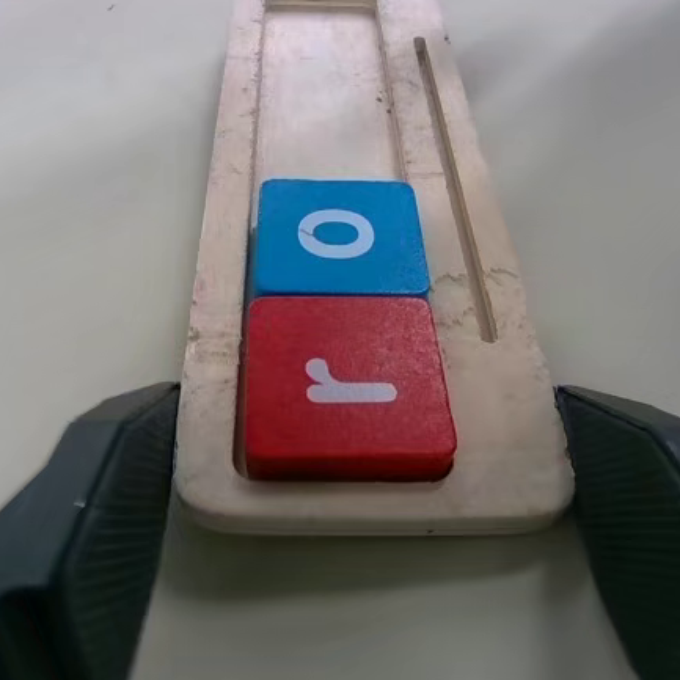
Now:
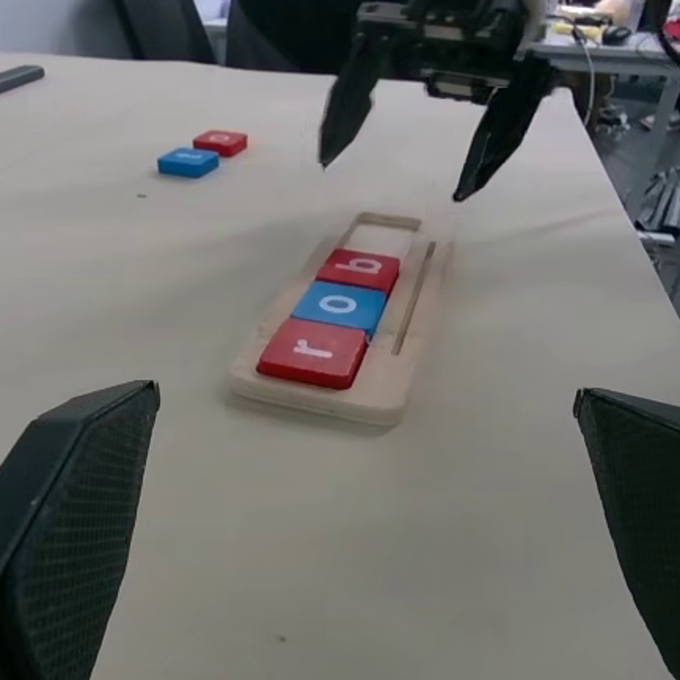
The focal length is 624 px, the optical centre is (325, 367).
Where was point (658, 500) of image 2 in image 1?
on the gripper
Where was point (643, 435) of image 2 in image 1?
on the gripper
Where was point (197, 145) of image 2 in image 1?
out of view
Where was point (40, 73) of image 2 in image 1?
out of view
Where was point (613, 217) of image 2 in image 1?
out of view
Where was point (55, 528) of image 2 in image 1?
on the gripper
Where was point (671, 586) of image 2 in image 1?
on the gripper
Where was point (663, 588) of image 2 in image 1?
on the gripper
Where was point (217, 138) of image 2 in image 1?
out of view
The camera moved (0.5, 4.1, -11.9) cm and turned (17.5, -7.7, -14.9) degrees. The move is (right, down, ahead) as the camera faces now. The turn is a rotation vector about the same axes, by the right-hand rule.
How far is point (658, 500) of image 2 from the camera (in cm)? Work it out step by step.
Same point in image 1: it moves with the camera, so can't triangulate
Depth by eye ≈ 7.9 cm
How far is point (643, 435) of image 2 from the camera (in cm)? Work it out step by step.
Same point in image 1: it moves with the camera, so can't triangulate
Depth by eye ≈ 8.4 cm
